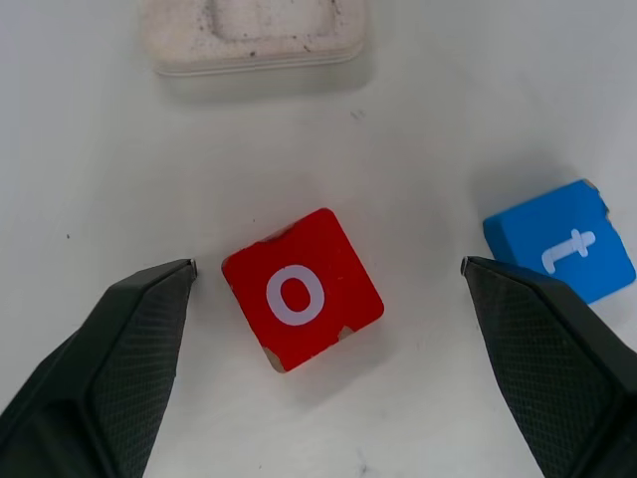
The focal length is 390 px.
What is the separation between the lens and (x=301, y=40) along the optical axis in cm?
10.1

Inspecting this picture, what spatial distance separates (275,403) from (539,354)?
6.2 cm

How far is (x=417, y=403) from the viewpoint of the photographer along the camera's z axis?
100mm

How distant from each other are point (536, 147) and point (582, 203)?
0.068 ft

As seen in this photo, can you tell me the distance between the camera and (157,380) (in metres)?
0.078

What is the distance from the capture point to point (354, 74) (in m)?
0.107

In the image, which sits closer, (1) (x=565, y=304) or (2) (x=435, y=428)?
(1) (x=565, y=304)

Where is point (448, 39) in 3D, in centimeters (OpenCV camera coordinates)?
(3.8, -5.6, 11.0)

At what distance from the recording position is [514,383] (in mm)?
80

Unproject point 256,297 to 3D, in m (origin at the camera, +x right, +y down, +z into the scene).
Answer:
(-0.013, 0.013, 0.090)

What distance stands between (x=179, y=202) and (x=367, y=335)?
0.060 metres

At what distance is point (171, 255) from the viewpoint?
10.2cm

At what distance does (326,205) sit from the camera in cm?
10.5

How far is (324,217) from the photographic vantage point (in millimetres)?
93

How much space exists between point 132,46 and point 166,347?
79mm

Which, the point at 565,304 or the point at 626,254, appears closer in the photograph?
the point at 565,304

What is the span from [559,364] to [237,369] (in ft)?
0.231

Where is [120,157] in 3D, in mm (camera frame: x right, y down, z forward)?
(-50, -21, 102)

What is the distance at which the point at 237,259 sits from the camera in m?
0.091

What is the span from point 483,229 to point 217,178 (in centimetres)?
7.2
